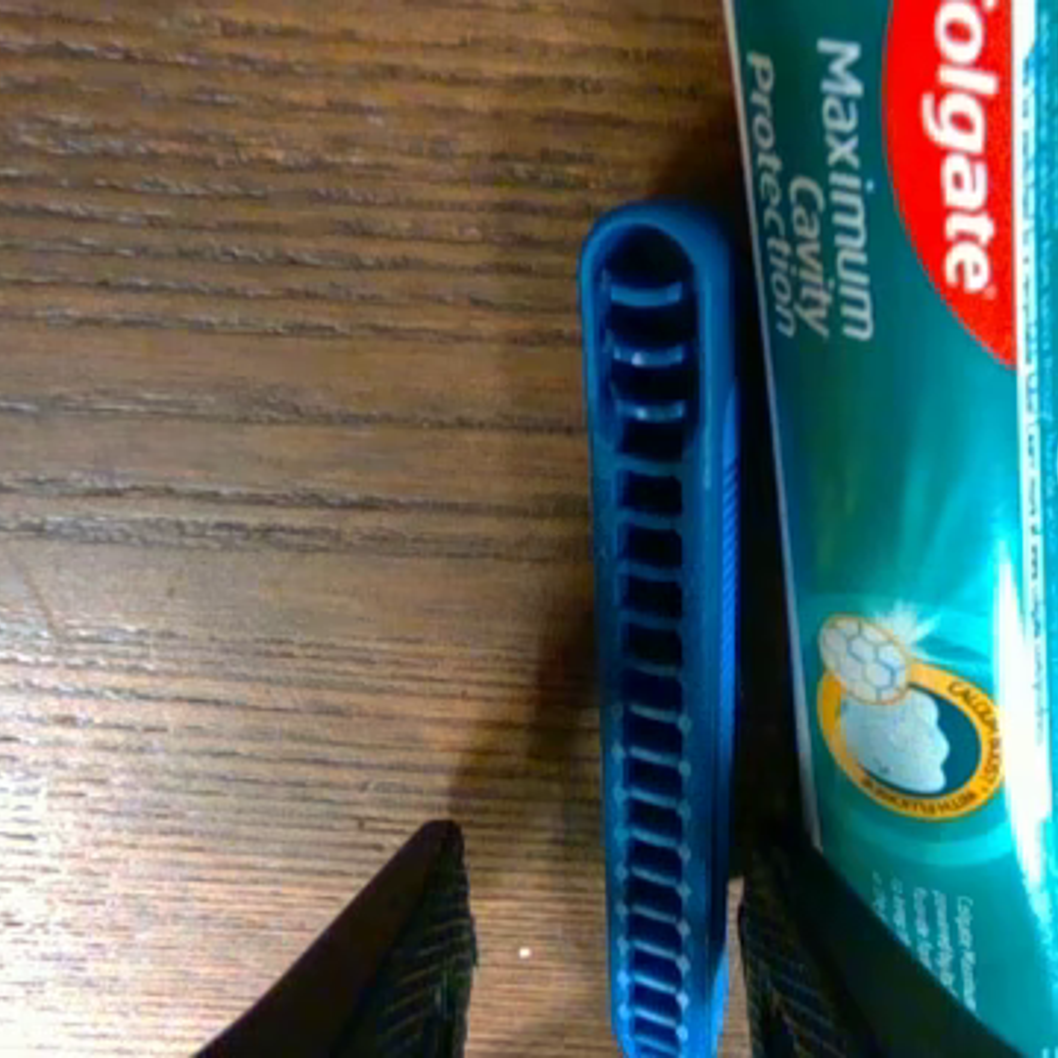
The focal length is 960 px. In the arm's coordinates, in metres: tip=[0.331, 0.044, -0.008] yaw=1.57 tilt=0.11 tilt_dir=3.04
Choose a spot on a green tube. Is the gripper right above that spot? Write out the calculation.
Green tube: at (900, 98)
Going straight down, the gripper lands at: (603, 868)
Error right in the picture: about 0.017 m
Error up in the picture: about 0.070 m
Picture right, in the arm's axes = (cos(yaw), sin(yaw)) = (cos(1.57), sin(1.57)) = (0.001, 1.000)
Picture up, in the arm's axes = (-sin(yaw), cos(yaw)) = (-1.000, 0.001)
Move = error right * picture right + error up * picture up = 0.017 * (0.001, 1.000) + 0.070 * (-1.000, 0.001) = (-0.070, 0.017) m
New position = tip + move = (0.331, 0.044) + (-0.070, 0.017) = (0.261, 0.061) m
Distance to move = sqrt((-0.070)^2 + 0.017^2) = 0.072 m
Lined up (within 0.02 m)? 0.072 >= 0.02, so no
